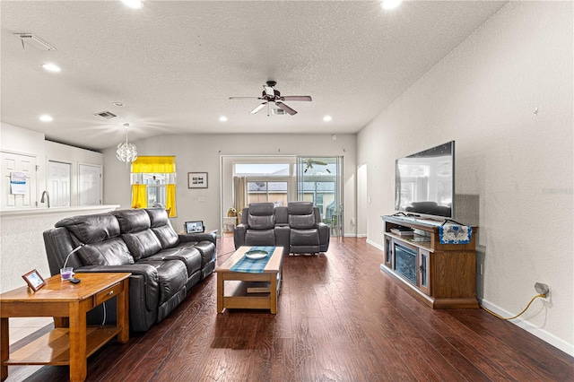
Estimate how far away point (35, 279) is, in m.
1.806
